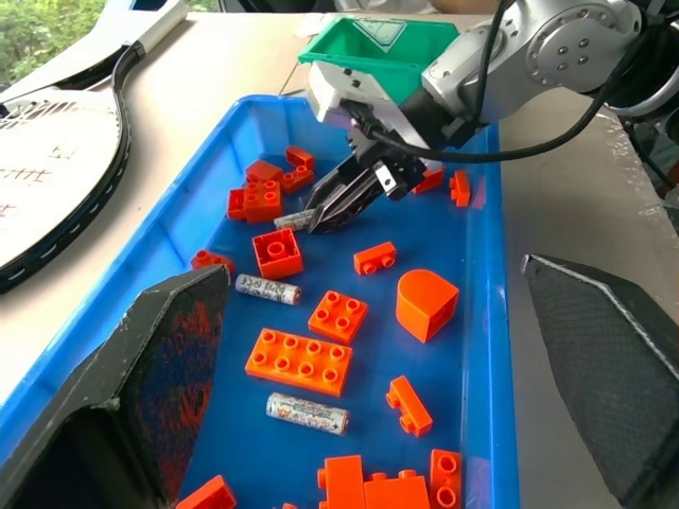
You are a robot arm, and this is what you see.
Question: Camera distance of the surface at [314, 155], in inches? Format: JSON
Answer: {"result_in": 15.1}

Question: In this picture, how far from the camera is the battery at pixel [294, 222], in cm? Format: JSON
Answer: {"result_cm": 31.5}

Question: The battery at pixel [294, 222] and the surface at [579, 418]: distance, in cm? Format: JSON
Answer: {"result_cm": 25.8}

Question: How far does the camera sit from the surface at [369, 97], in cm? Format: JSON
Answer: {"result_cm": 23.8}

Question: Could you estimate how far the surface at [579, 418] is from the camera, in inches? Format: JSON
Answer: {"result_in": 3.0}

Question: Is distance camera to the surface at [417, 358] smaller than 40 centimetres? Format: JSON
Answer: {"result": true}

